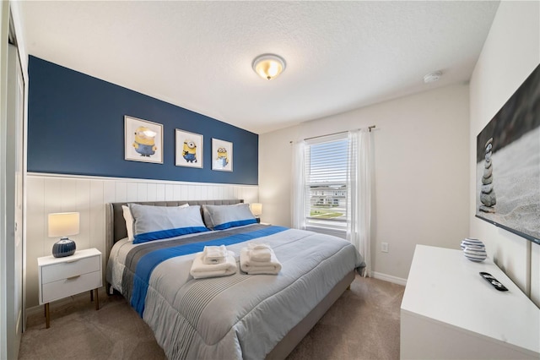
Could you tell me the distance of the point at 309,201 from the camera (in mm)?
3756

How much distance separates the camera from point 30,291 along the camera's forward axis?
1.95m

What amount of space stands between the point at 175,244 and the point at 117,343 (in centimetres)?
82

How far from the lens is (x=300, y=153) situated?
12.4 feet

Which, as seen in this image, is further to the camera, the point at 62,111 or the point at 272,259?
the point at 62,111

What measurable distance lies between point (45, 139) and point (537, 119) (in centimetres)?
355

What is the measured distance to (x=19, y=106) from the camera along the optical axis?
1.59m

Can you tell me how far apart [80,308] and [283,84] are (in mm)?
3237

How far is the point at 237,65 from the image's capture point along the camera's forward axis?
211 centimetres

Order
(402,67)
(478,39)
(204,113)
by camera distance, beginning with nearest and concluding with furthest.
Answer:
(478,39) < (402,67) < (204,113)

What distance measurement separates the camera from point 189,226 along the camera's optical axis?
2605 millimetres

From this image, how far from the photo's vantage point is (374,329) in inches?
71.1

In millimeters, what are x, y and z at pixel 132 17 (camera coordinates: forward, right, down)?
(1526, -1027, -1216)

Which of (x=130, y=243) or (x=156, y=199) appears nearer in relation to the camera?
(x=130, y=243)

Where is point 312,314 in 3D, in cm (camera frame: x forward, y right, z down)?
(159, 33, 105)

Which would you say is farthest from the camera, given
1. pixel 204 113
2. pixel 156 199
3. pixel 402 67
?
pixel 204 113

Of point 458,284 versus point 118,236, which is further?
point 118,236

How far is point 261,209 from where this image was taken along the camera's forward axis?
171 inches

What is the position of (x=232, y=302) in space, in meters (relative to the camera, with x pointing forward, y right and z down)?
(1.09, -0.20, 0.66)

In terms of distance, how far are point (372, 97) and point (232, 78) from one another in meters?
1.89

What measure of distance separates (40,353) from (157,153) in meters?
2.16

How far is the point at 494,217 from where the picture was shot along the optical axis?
4.25 feet

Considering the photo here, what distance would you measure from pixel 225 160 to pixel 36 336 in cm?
293
